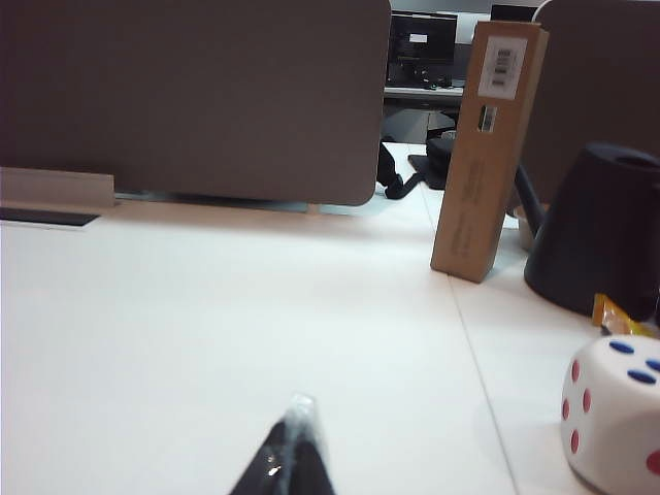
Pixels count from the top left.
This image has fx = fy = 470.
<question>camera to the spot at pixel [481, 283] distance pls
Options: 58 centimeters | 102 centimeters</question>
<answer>58 centimeters</answer>
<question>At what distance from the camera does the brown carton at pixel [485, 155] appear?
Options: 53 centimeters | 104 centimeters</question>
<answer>53 centimeters</answer>
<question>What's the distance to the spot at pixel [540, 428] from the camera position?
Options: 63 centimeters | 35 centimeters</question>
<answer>35 centimeters</answer>
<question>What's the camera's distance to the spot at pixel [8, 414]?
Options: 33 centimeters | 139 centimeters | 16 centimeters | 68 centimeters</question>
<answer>33 centimeters</answer>
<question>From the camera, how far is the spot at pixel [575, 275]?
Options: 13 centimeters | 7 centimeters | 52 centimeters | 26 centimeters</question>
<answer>52 centimeters</answer>
